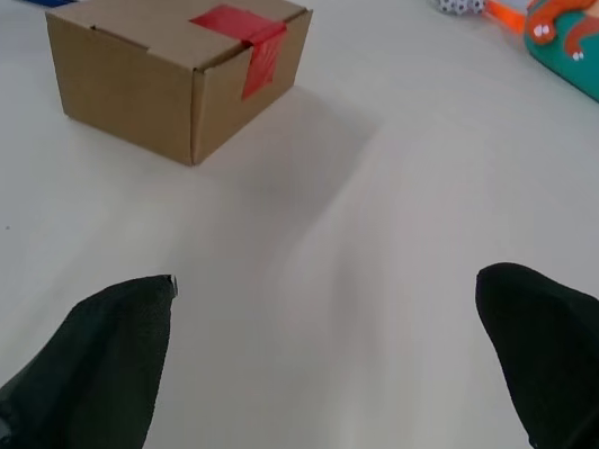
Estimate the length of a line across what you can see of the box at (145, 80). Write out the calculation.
True span: about 14.5 cm
Endpoints: (57, 80), (293, 80)
Apparent span = 293 - 57 = 236 px
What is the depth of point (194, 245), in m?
0.204
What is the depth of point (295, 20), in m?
0.273
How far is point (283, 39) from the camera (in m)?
0.267
